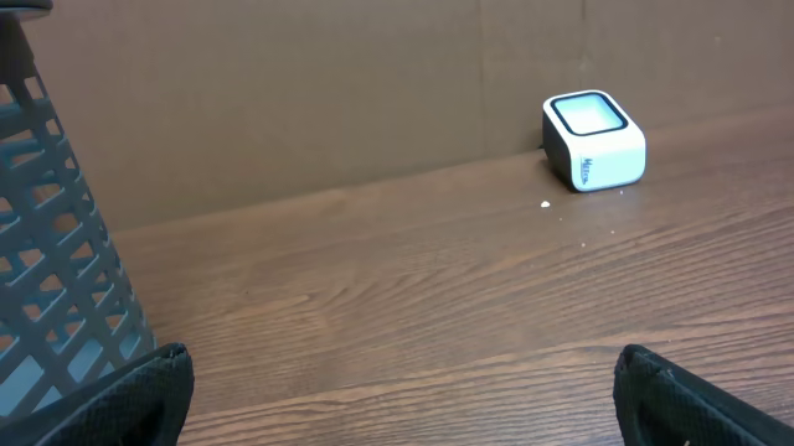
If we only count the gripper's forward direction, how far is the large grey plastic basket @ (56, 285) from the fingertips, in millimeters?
119mm
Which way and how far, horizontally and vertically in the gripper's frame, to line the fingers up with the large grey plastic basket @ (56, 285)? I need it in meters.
left 0.196m, down 0.060m
